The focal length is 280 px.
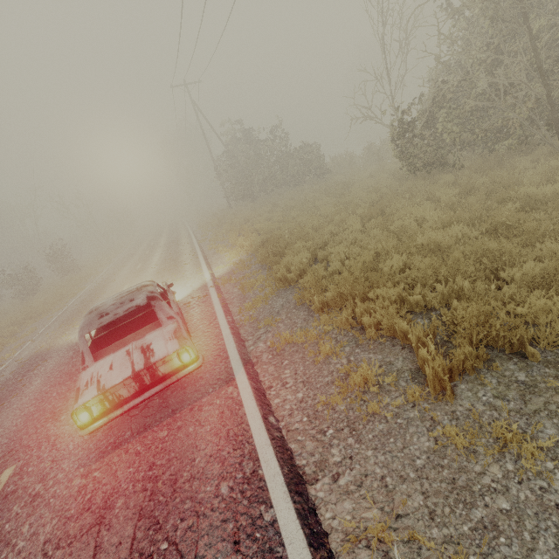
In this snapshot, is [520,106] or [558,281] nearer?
[558,281]

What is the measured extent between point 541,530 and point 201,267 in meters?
11.1

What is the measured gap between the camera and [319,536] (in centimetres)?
230

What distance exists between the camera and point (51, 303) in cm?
1675

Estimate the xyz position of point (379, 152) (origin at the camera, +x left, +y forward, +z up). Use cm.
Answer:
(-702, 1961, 892)

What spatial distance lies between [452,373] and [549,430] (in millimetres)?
849

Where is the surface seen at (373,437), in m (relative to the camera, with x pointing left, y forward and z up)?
(-0.99, 2.96, -1.67)

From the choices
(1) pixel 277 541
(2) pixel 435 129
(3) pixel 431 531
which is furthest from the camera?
(2) pixel 435 129

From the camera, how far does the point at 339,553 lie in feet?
7.18

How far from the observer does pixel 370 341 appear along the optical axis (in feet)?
13.7

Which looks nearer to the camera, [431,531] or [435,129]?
[431,531]

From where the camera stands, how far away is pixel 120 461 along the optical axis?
3578 mm

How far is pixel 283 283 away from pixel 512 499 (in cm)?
556

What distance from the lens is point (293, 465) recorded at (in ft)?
9.55

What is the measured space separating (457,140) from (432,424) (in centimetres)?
1050

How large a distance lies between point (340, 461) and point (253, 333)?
123 inches

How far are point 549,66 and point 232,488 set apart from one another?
13.1 m

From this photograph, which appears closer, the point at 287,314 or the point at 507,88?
the point at 287,314

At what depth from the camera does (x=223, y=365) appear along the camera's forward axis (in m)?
4.79

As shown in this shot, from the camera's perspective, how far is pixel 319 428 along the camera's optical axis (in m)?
3.25

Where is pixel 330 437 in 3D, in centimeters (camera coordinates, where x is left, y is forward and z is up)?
(-57, 311, -176)

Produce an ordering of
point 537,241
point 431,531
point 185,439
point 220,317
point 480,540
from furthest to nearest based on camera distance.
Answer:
point 220,317 → point 537,241 → point 185,439 → point 431,531 → point 480,540

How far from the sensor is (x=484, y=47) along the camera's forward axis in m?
8.75
